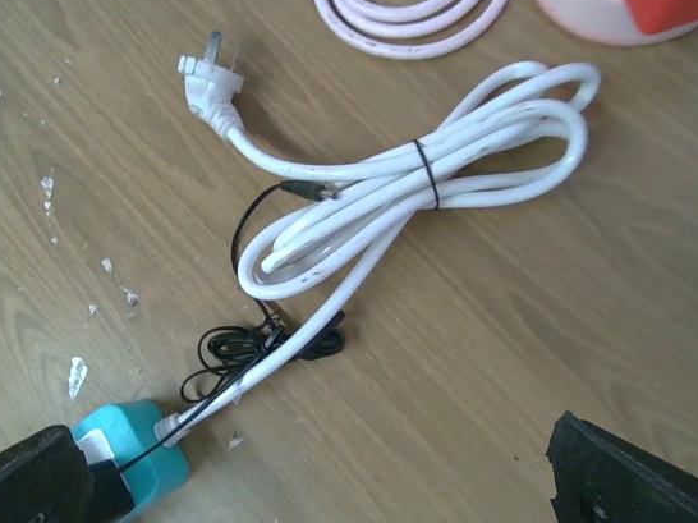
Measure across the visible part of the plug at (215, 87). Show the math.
True size ≈ 3.1 cm
Opposite edges: (187, 101), (240, 75)
Size in pixels = √((240 - 187)² + (101 - 75)²) = 59 px
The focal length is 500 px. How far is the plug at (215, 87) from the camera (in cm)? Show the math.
Depth = focal length · true size / size in pixels = 500 · 3.1 / 59 = 26.3 cm
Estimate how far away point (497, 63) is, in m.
0.261
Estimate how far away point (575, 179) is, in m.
0.243
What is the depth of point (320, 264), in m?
0.216
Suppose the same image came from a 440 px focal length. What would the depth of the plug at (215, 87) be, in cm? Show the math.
Depth = focal length · true size / size in pixels = 440 · 3.1 / 59 = 23.1 cm
